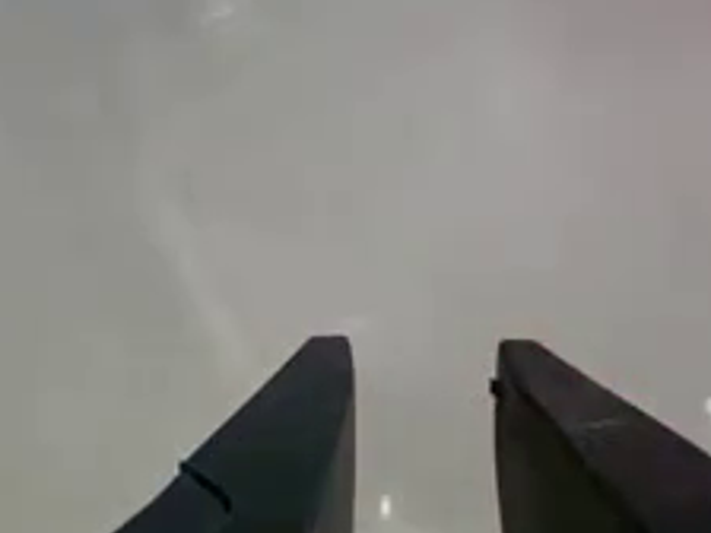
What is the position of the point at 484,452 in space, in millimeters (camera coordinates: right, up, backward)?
(32, -45, -257)

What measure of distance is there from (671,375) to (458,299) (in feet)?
0.180

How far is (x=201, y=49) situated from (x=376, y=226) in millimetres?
68

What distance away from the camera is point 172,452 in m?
0.266

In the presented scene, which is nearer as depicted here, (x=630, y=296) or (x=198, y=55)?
(x=630, y=296)

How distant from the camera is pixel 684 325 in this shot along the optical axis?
0.835 ft

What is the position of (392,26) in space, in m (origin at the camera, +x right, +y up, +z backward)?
(0.010, 0.063, -0.272)

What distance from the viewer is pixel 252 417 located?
8.7cm

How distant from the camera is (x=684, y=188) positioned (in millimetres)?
258

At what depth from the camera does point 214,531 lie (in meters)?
0.067

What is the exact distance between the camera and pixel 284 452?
7.9 cm

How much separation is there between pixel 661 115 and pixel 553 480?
0.193 meters

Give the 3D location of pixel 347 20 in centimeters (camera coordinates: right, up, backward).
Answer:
(-0.2, 6.6, -27.4)

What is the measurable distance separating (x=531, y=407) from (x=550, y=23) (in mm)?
195

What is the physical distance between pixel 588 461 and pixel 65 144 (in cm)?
22.8

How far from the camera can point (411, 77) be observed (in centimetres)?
27.0

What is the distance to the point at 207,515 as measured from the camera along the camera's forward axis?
0.227 feet

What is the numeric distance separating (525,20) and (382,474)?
0.399 feet

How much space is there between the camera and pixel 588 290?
25.8cm
